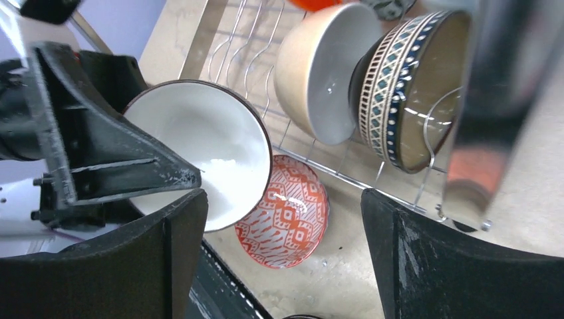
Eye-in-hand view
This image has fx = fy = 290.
Query: what depth is the spot at pixel (305, 169) at
Result: 30.2cm
Query: Nearer to camera: the spot at pixel (93, 66), or the spot at pixel (109, 129)?
Result: the spot at pixel (109, 129)
Query: distance the spot at pixel (305, 169) and the spot at pixel (110, 295)
Result: 24.4cm
Query: For this photo, is the spot at pixel (411, 275) or the spot at pixel (263, 111) closer to the camera?
Result: the spot at pixel (411, 275)
Query: Which is farther out, the spot at pixel (406, 66) or the spot at pixel (110, 295)?
Result: the spot at pixel (406, 66)
Query: What's the straight distance from the spot at pixel (411, 275) over to the spot at pixel (93, 66)?
Result: 25.1cm
Query: Please compute the straight-line distance between the spot at pixel (109, 129) and the spot at pixel (406, 66).
Result: 18.7cm
